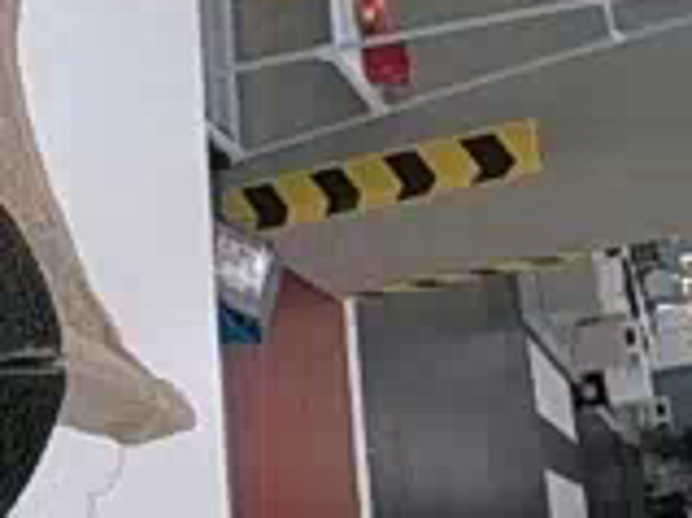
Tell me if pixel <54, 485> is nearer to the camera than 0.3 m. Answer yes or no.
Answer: No
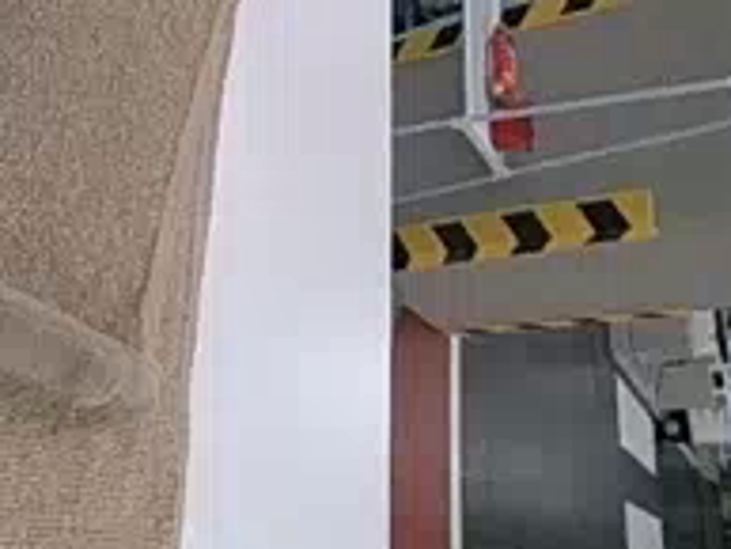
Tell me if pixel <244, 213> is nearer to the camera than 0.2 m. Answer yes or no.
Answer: No
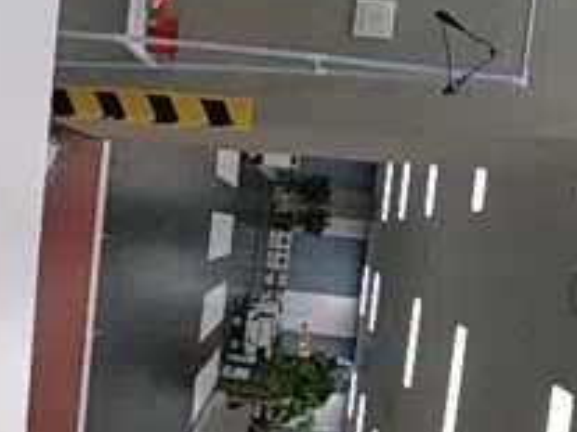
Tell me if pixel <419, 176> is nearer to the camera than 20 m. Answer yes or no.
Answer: Yes
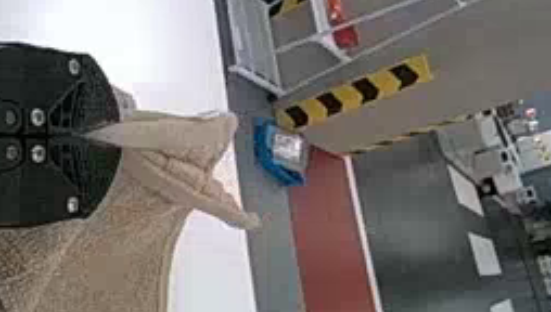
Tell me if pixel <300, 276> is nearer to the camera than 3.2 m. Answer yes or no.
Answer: Yes
